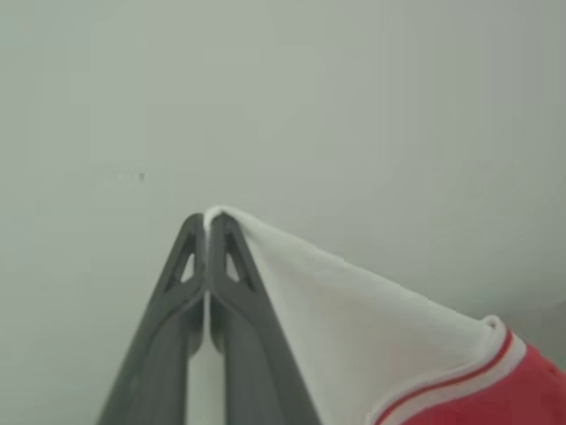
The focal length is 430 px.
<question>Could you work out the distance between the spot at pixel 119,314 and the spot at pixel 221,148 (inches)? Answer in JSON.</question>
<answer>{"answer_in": 8.4}</answer>
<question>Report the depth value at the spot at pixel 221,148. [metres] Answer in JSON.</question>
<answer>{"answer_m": 0.422}</answer>
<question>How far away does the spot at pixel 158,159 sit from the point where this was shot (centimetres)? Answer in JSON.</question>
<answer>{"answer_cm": 39.9}</answer>
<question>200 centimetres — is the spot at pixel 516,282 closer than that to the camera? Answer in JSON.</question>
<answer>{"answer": true}</answer>
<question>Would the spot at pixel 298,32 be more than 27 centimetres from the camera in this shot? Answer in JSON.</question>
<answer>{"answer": true}</answer>
